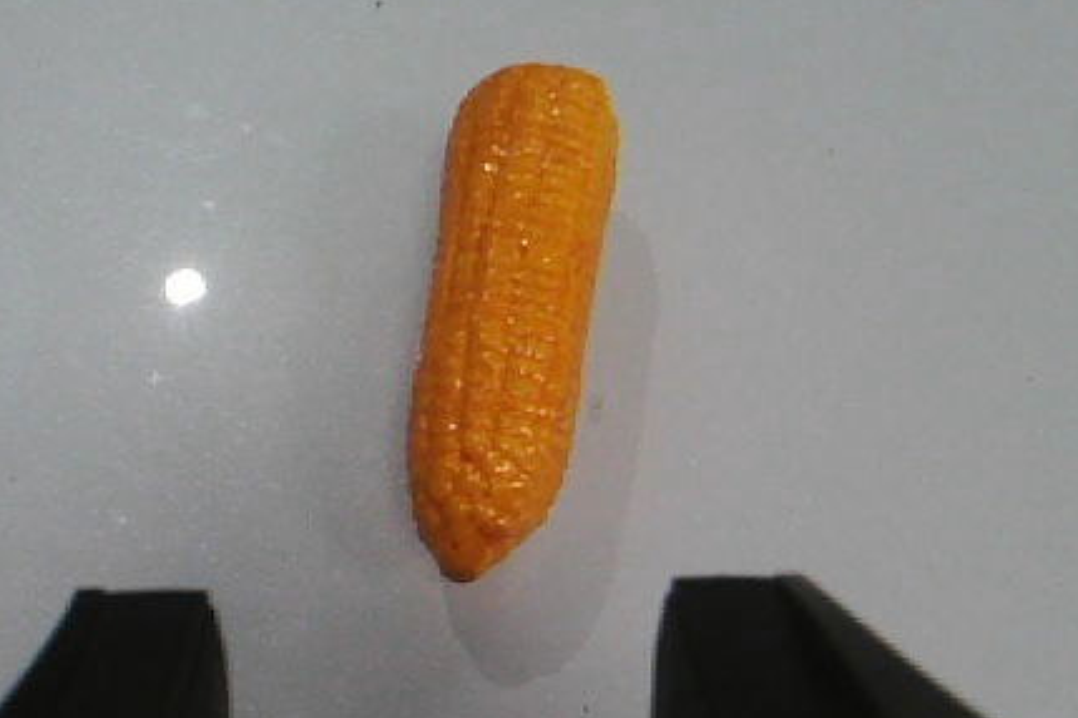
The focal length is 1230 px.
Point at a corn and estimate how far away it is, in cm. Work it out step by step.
Pixel: (528, 187)
Edge pixels: (471, 579), (545, 65)
Size in pixels = sqrt((545 - 471)^2 + (579 - 65)^2) = 519 px
True size ≈ 12.9 cm
Depth = focal length * true size / size in pixels = 1230 * 12.9 / 519 = 30.6 cm
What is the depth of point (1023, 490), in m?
0.298
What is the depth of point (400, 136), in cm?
35.7
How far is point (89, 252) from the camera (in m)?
0.343
